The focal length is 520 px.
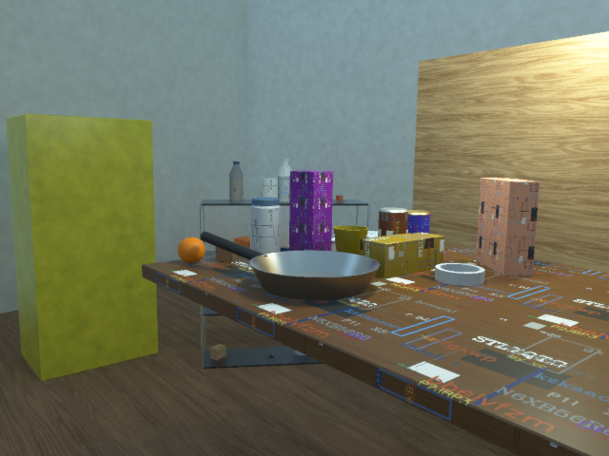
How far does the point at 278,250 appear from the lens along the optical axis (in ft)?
3.953

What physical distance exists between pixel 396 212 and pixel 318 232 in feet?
0.588

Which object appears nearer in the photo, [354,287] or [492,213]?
[354,287]

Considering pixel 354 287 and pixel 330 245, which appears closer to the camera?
pixel 354 287

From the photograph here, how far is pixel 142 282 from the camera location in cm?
249.3

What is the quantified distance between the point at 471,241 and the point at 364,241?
0.613 metres

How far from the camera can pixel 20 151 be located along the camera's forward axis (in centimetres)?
221.1

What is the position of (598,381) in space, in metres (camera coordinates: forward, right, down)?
(0.573, 0.323, 0.169)

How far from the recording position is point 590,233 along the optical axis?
1.294 m

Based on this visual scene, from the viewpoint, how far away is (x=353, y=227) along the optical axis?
1.194m

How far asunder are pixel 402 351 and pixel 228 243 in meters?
0.517

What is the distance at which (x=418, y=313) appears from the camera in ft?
2.646

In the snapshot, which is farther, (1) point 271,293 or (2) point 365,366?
(1) point 271,293

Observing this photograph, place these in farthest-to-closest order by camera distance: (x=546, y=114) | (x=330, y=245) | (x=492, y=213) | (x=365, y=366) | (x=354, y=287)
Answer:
(x=546, y=114) → (x=330, y=245) → (x=492, y=213) → (x=354, y=287) → (x=365, y=366)

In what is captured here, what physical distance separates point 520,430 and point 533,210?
671 mm

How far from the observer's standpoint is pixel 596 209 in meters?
1.279

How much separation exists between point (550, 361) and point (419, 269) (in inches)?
18.82

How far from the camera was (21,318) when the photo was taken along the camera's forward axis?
247.7cm

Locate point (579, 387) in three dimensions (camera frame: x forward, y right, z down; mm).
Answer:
(558, 295, 171)

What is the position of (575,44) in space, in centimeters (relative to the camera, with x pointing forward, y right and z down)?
(128.6, 66.8, -45.4)

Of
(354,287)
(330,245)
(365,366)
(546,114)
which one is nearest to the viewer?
(365,366)

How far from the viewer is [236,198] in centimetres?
233.4

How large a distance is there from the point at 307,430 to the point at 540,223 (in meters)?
1.091
